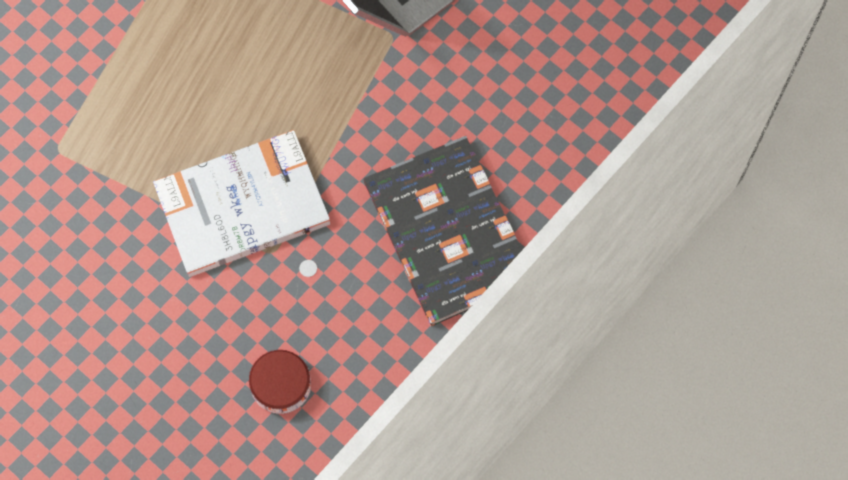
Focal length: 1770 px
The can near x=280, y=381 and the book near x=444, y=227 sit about 1.1 feet from each other.
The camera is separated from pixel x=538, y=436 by 10.6 feet.
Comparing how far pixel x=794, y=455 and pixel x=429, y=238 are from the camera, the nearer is pixel x=429, y=238.
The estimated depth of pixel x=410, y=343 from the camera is 8.2 feet.
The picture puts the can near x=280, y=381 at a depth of 8.0 feet.
